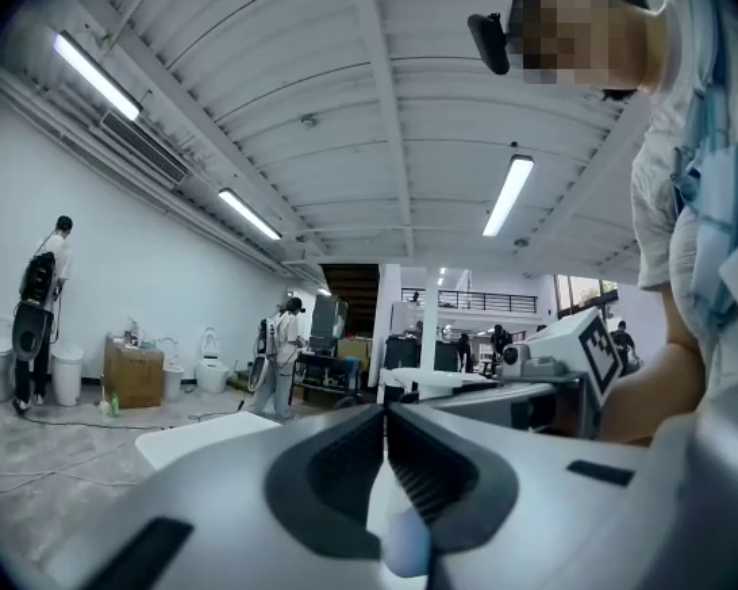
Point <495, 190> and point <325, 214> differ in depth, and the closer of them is point <495, 190>.
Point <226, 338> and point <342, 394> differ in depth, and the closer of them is point <342, 394>.
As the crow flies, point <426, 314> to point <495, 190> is 6.5 feet.
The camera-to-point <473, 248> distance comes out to 10.5 feet.
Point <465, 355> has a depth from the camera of 10.3 feet.
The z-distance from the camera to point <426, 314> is 10.2 feet.
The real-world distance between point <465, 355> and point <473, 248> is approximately 6.0 feet.
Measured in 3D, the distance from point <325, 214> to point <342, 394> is 8.8 feet.
